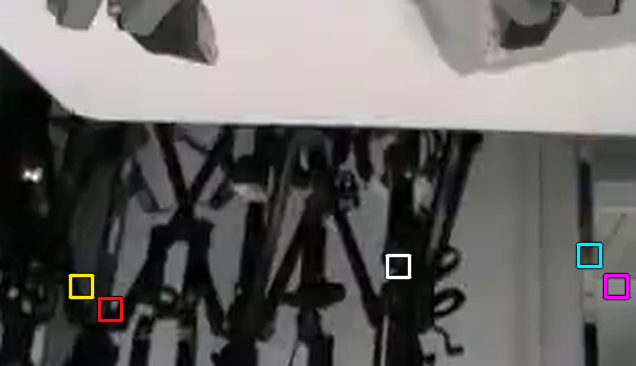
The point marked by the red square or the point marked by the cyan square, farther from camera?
point marked by the red square
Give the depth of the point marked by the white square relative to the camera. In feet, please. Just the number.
3.1
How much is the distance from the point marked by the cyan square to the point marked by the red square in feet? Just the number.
2.6
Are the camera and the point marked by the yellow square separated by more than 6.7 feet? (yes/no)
no
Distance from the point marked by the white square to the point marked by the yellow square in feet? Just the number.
1.9
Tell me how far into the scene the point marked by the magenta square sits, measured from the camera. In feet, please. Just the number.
4.0
